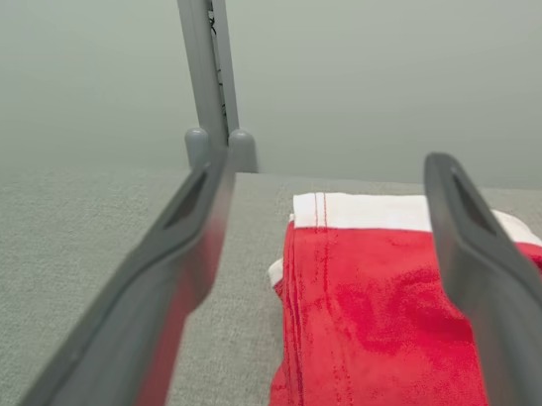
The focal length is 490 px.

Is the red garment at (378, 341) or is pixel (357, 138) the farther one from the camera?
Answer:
pixel (357, 138)
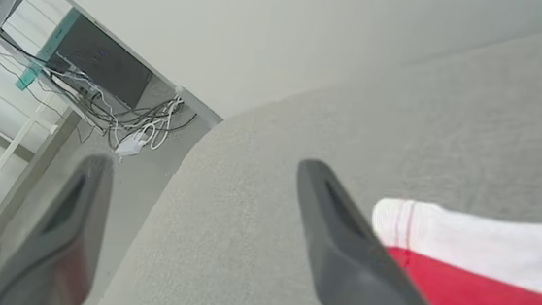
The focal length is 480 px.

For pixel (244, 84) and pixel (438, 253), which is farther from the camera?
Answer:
pixel (244, 84)
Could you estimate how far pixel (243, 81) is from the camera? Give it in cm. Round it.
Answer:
110
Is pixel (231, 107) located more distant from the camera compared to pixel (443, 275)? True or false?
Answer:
True.
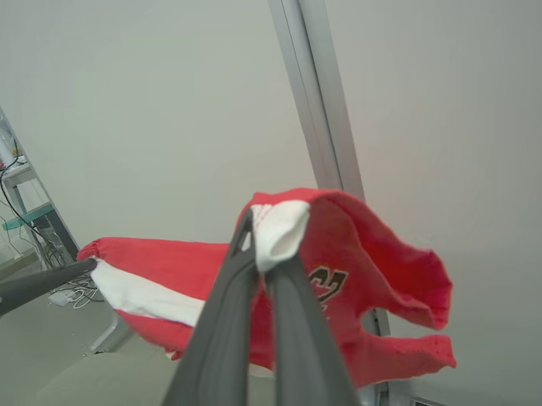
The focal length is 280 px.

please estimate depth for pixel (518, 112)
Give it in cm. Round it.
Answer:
29
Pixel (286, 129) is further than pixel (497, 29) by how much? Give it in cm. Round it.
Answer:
16
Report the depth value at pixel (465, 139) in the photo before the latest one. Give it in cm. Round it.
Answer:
31
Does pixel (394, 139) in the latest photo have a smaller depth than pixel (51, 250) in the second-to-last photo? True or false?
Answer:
False.
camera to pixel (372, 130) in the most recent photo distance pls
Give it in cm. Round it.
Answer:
38
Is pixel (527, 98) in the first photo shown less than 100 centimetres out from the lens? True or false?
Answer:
True.
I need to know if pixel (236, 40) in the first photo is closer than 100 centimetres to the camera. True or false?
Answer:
True.
